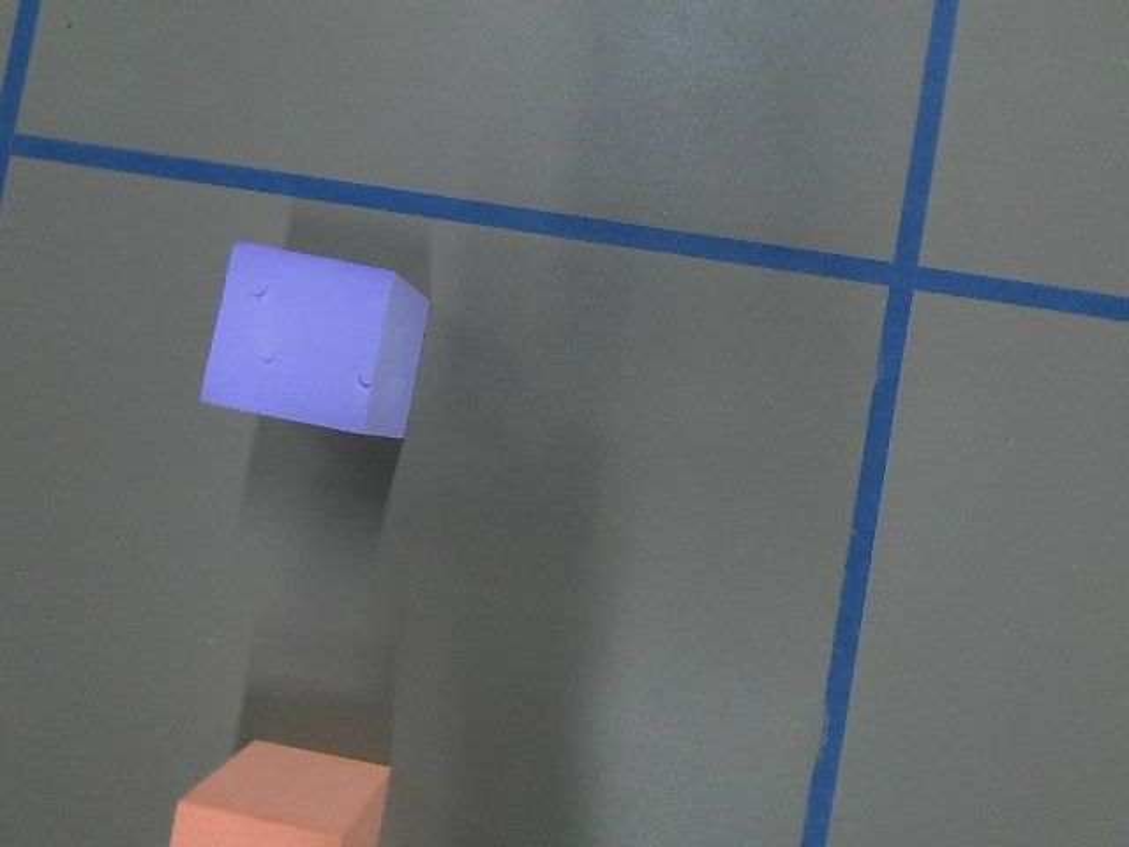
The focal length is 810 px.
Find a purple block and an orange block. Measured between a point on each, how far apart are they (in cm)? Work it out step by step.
Purple block: at (320, 336), depth ~ 29.1 cm
Orange block: at (276, 794), depth ~ 30.3 cm
Difference across the image ~ 17.1 cm
Depth difference = 30.3 - 29.1 = 1.2 cm
Total distance = sqrt(difference across the image**2 + depth difference**2) = sqrt(17.1**2 + 1.2**2) = 17.1 cm
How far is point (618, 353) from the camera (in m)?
0.346
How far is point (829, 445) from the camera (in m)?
0.340
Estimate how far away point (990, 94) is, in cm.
34.3
